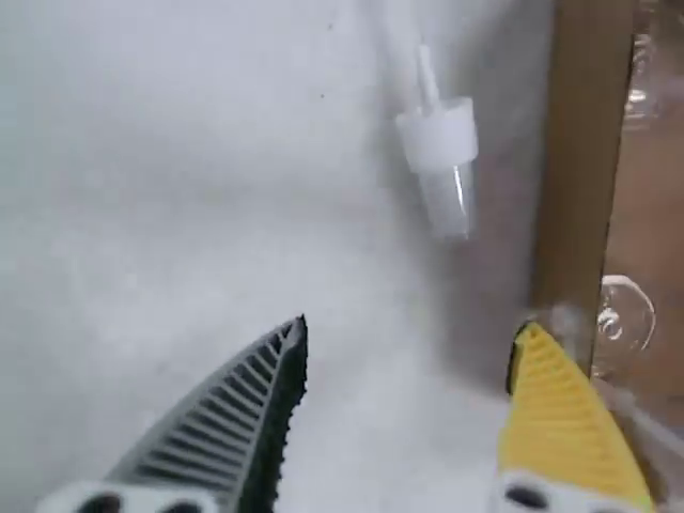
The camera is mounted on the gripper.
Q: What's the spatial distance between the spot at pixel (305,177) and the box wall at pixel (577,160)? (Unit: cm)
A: 8.9 cm.
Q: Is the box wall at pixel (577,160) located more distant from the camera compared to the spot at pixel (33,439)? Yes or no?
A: No.
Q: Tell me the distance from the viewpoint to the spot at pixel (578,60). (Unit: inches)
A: 5.5 in.
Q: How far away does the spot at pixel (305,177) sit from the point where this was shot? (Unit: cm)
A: 17.6 cm.
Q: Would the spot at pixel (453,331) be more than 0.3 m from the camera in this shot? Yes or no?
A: No.
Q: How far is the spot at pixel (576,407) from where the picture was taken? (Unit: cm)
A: 9.8 cm.
